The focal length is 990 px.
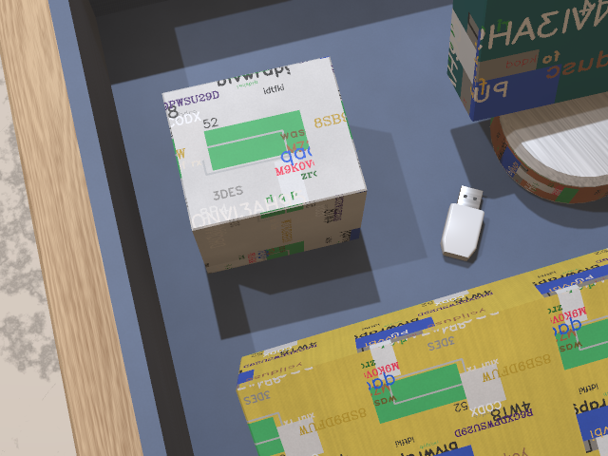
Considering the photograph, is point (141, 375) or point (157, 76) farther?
point (157, 76)

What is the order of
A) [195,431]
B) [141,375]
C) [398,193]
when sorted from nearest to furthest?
1. [141,375]
2. [195,431]
3. [398,193]

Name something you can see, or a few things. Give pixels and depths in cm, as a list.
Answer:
- box [267, 163]: 46.3 cm

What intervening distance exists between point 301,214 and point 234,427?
119mm

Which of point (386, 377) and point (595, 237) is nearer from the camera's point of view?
point (386, 377)

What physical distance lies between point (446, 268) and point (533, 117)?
0.092m

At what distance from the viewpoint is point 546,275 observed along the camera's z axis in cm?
42.4

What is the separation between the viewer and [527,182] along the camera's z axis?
530mm

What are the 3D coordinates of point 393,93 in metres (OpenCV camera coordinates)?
(0.051, -0.076, 0.560)

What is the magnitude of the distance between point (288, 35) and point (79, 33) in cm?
14.9

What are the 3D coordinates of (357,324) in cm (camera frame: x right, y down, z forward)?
(2.4, 4.3, 43.7)

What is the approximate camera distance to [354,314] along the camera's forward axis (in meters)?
0.522

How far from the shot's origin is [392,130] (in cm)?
55.3

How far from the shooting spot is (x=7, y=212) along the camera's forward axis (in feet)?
4.025

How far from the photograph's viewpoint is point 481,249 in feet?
1.746

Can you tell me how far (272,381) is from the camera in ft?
1.331

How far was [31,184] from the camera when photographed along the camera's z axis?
0.547m

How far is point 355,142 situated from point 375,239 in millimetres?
57
